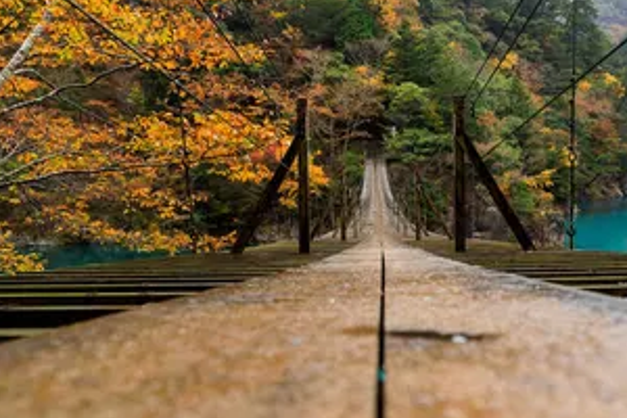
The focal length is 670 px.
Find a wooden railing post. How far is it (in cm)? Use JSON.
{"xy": [458, 174], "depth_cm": 479.0}
